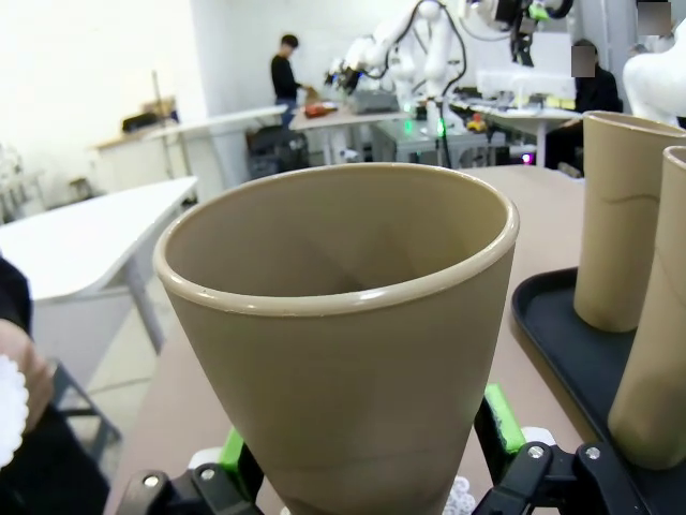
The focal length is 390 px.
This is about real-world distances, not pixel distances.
Straight-line distance, pixel x=238, y=41 to pixel x=68, y=224: 387.4 centimeters.
The z-distance from the camera to pixel x=238, y=41 is 374.7 centimeters.
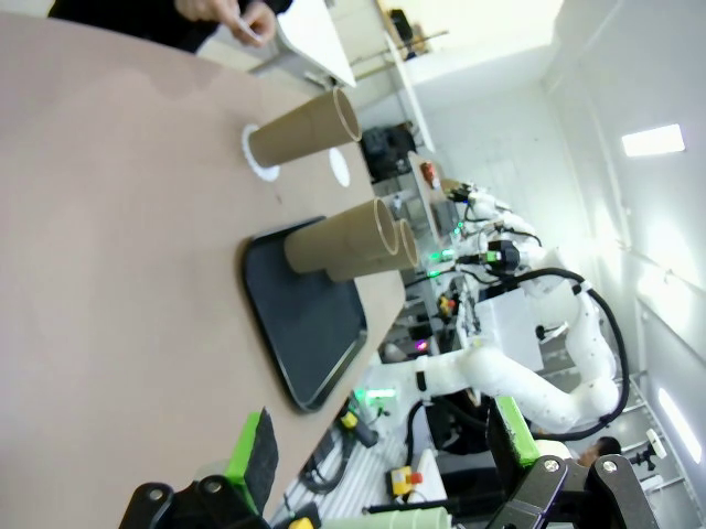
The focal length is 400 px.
Straight-line distance, pixel x=631, y=46 to pixel x=579, y=41: 82.9 centimeters.
The z-distance from the camera to pixel x=631, y=46 is 222.0 centimeters.
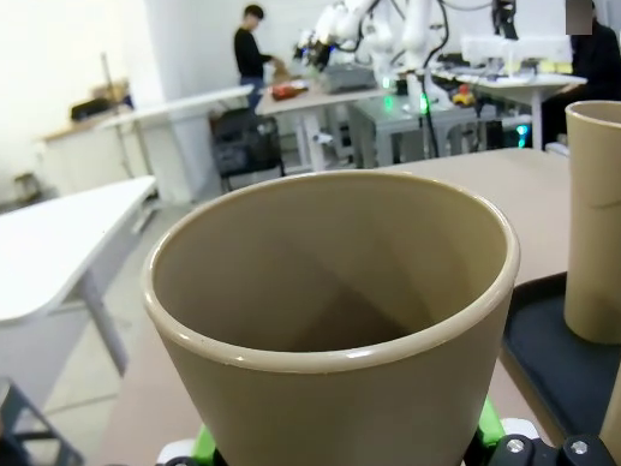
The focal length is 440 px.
Straight-line distance, pixel x=40, y=217 to pixel x=549, y=174: 98.1 centimeters.
The z-distance from the camera to pixel x=592, y=93 is 226.0 centimeters.
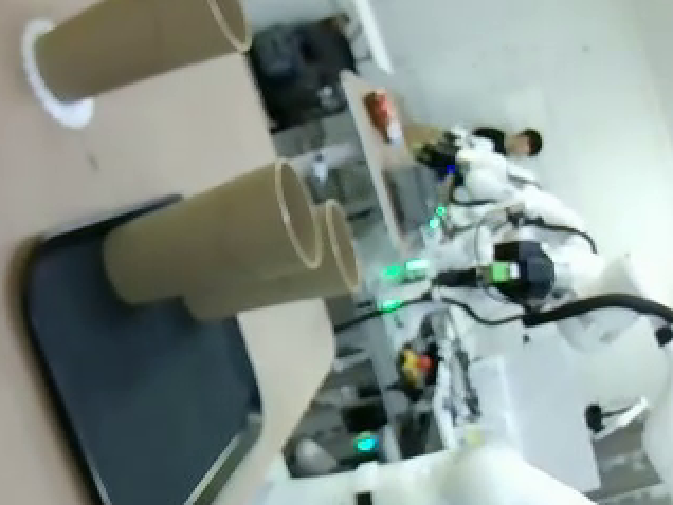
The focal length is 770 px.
Straight-line distance, pixel x=176, y=307 to pixel x=398, y=195: 181.3 centimeters.
The z-distance from the camera to pixel x=669, y=1 is 406.1 centimeters.
